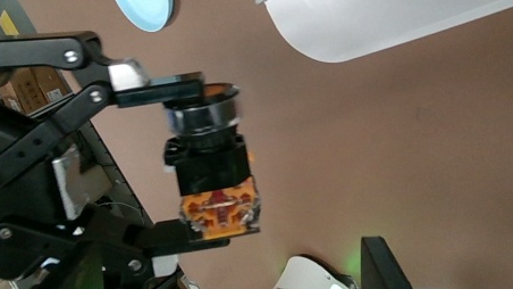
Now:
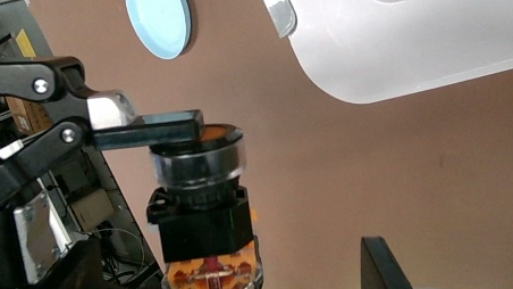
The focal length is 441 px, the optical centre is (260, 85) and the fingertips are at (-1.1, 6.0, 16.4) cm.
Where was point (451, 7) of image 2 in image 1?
out of view
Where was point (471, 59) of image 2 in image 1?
[437, 13]
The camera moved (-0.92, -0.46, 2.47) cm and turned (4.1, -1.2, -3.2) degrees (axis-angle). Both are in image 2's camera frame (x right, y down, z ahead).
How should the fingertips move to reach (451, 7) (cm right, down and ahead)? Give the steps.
Match in image 1: out of view, so can't triangulate
Estimated depth ≈ 31.7 cm
Right of the camera = (x − centre x) × depth / focal length = (451 − 260) × 31.7 / 441 = 13.7 cm
Down from the camera = (y − centre y) × depth / focal length = (7 − 85) × 31.7 / 441 = -5.6 cm
From the fingertips = (right, down, depth) − fingertips = (13.7, -5.6, 31.7) − (-1.1, 6.0, 16.4) = (14.8, -11.6, 15.3) cm
Between the fingers? no
